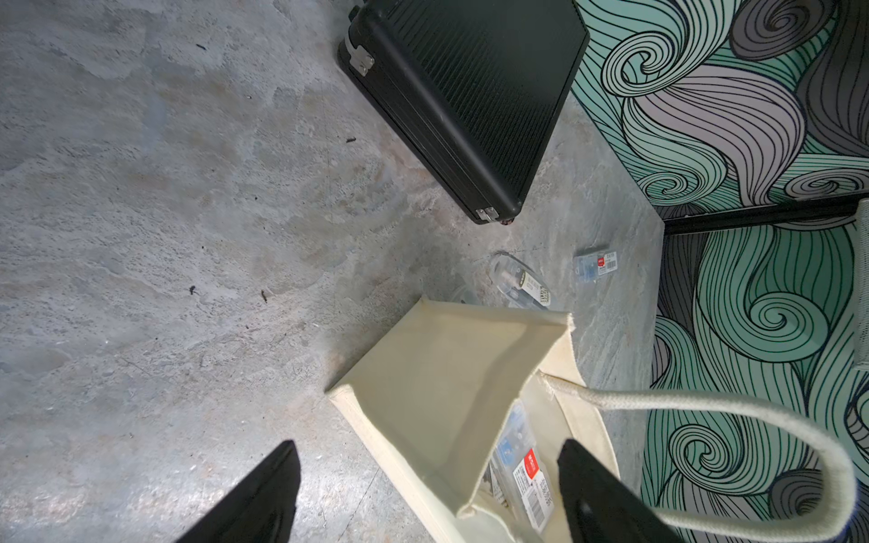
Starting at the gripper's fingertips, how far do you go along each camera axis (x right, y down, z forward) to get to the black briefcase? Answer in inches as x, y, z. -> (1.2, -8.7, 6.8)
